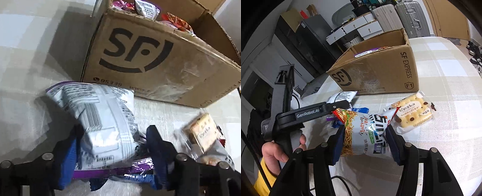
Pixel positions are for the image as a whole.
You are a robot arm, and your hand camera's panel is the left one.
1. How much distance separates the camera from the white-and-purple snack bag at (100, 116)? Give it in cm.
10.7 cm
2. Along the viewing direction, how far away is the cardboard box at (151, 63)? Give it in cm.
13.8 cm
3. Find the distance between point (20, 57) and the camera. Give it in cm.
17.5 cm
